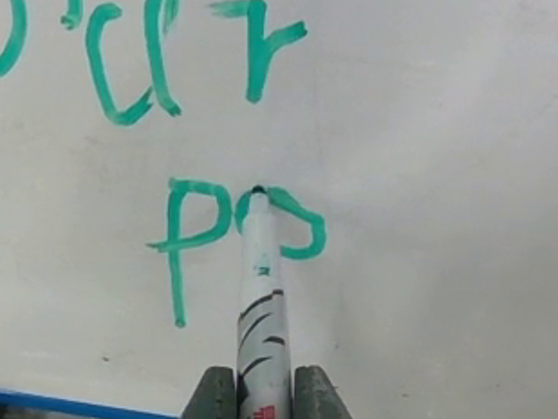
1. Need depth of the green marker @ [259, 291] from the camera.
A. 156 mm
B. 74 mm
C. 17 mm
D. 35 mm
A. 156 mm
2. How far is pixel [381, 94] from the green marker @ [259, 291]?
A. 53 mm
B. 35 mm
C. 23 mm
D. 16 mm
A. 53 mm
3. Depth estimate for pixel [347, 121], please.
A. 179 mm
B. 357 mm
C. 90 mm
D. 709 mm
A. 179 mm
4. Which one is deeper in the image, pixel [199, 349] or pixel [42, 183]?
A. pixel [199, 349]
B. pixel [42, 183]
A. pixel [199, 349]
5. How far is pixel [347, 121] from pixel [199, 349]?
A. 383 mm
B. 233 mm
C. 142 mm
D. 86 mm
D. 86 mm
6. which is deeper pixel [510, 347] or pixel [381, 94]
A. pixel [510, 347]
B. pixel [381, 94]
A. pixel [510, 347]
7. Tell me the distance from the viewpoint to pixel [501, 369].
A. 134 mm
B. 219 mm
B. 219 mm
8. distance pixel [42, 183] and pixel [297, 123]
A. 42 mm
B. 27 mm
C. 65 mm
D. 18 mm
C. 65 mm
